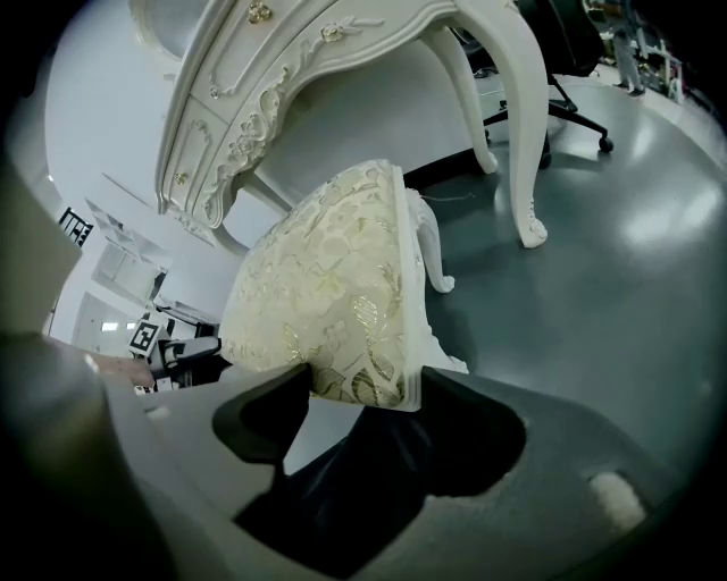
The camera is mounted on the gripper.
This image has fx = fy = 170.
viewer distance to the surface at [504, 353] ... 0.36 meters.
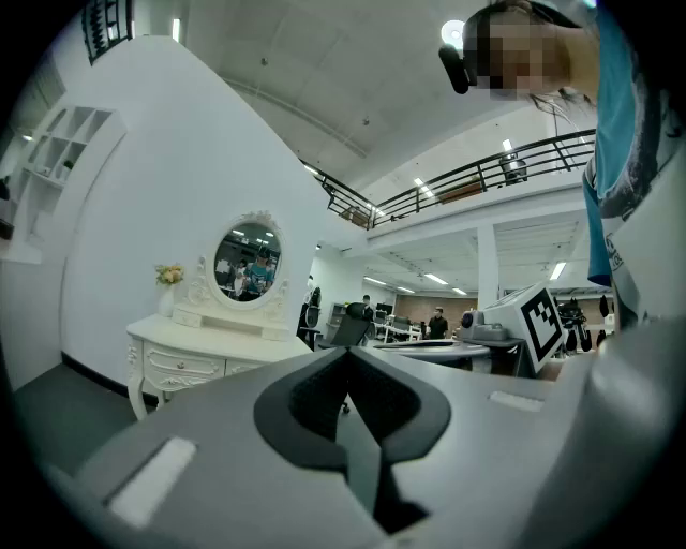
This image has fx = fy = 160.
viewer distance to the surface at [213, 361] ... 0.55 meters.
